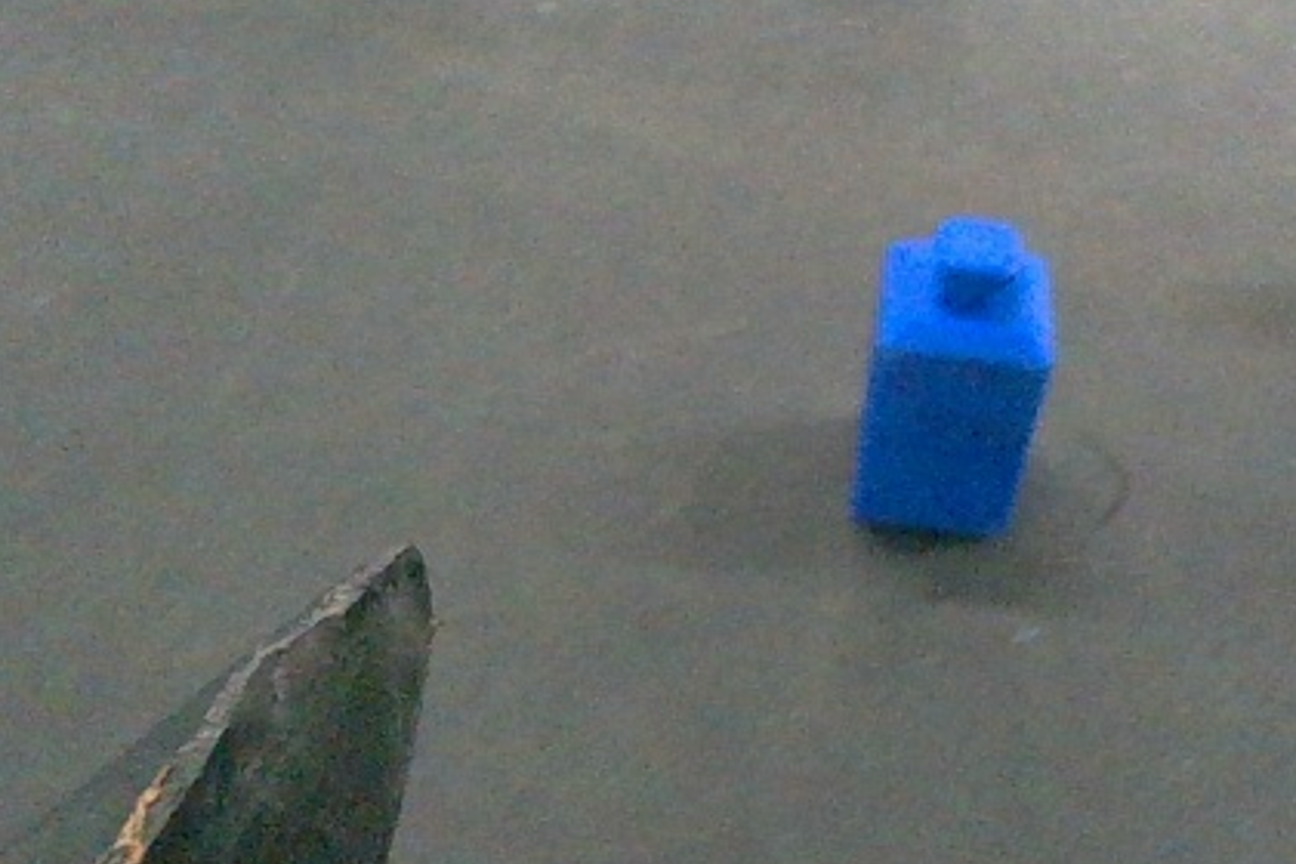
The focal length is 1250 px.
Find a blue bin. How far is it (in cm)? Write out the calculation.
Position in the image: (964, 362)
Opposite edges: (873, 364), (1044, 388)
Span in the image = √((1044 - 873)² + (388 - 364)²) = 173 px
Physical span ≈ 4.5 cm
Depth = focal length × physical span / span in the image = 1250 × 4.5 / 173 = 32.5 cm
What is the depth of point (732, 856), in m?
0.290
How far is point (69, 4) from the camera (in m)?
0.564
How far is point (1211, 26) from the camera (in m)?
0.669
